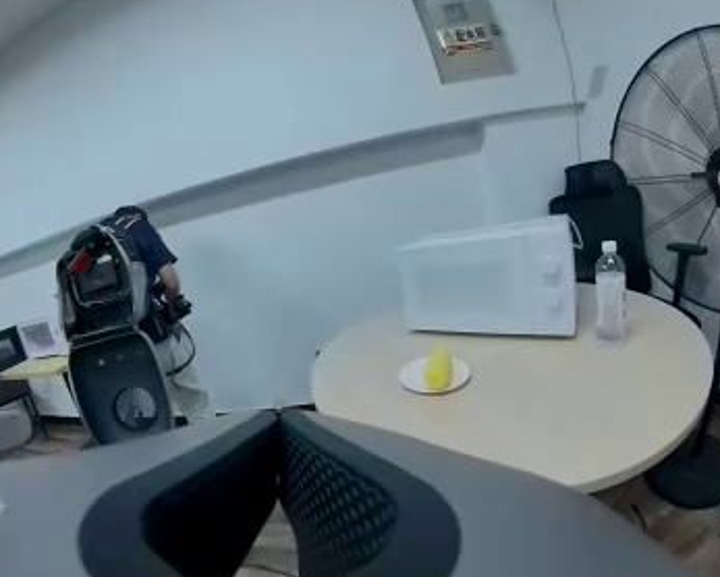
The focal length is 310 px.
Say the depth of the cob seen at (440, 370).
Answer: I'd say 26.4 in.
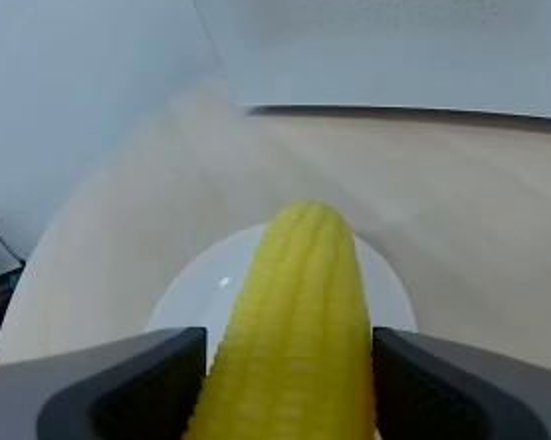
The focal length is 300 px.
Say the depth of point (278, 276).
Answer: I'd say 3.9 in.
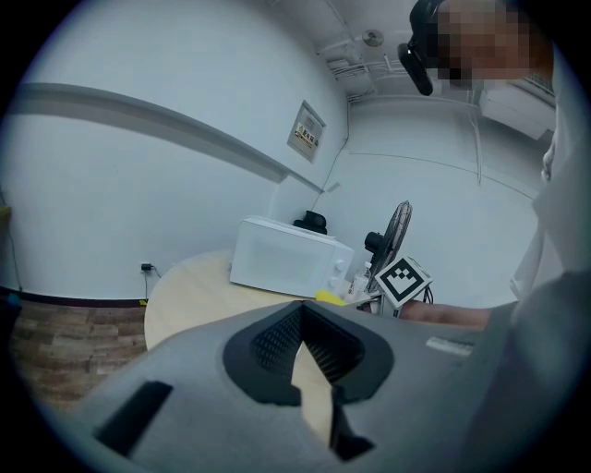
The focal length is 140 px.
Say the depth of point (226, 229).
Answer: I'd say 47.4 in.
